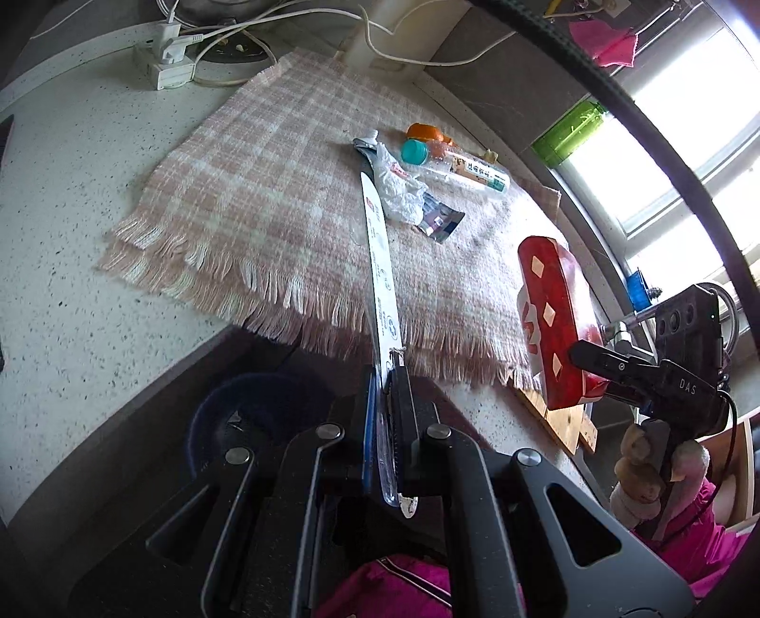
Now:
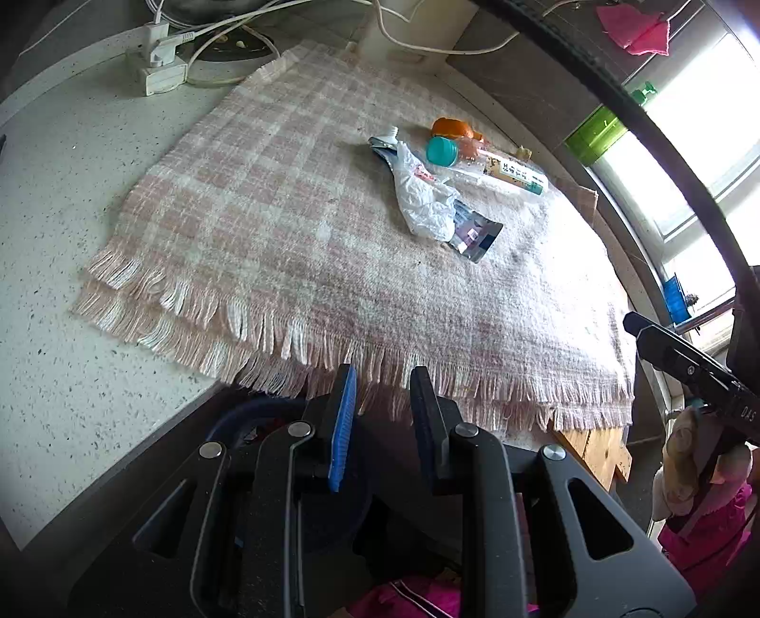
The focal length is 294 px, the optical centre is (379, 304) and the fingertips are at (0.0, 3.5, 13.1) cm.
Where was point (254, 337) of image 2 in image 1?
[261, 289]
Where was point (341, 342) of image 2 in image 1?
[330, 298]
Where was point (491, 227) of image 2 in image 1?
[455, 215]
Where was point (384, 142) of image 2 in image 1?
[366, 143]
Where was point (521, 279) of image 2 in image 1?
[481, 259]
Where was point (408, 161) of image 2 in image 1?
[385, 159]
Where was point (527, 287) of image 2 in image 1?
[486, 266]
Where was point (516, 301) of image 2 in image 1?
[476, 276]
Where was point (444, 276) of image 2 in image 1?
[413, 252]
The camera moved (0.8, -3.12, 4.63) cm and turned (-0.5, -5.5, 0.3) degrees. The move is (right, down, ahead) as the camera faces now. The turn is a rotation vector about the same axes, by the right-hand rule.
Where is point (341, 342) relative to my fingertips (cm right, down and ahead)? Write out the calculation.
In image 1: (330, 298)
Lens distortion: small
Corrected for the turn = (330, 298) rotated by (0.5, 5.5, -0.3) degrees = (359, 296)
Disparity in y = 296 - 342 = -46 px
Pixels from centre = 296 - 304 = -8 px
Depth = (focal length * move down - pixels from centre * move ahead) / disparity = (294 * (-3.12) - (-8) * 4.63) / (-46) = (-917.28 - (-37.04)) / (-46) = -880.24 / (-46) = 19.1 cm
Right of the camera = (x - centre x) * depth / focal length = (341 - 379) * 19.1 / 294 = -2.5 cm
Down from the camera = (y - centre y) * depth / focal length = (342 - 304) * 19.1 / 294 = 2.5 cm
From the fingertips = (right, down, depth) - fingertips = (-2.5, 2.5, 19.1) - (0.0, 3.5, 13.1) = (-2.5, -1.0, 6.0) cm
Would closing now pinch that exact spot? no
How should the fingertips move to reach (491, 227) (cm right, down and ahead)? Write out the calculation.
In image 1: (455, 215)
Lens distortion: small
Corrected for the turn = (455, 215) rotated by (0.5, 5.5, -0.3) degrees = (486, 209)
Disparity in y = 209 - 227 = -18 px
Pixels from centre = 209 - 304 = -95 px
Depth = (focal length * move down - pixels from centre * move ahead) / disparity = (294 * (-3.12) - (-95) * 4.63) / (-18) = (-917.28 - (-439.85)) / (-18) = -477.43 / (-18) = 26.5 cm
Right of the camera ≈ 11.0 cm
Down from the camera ≈ -7.5 cm
From the fingertips = (right, down, depth) - fingertips = (11.0, -7.5, 26.5) - (0.0, 3.5, 13.1) = (11.0, -11.0, 13.4) cm
Would closing now pinch that exact spot? no
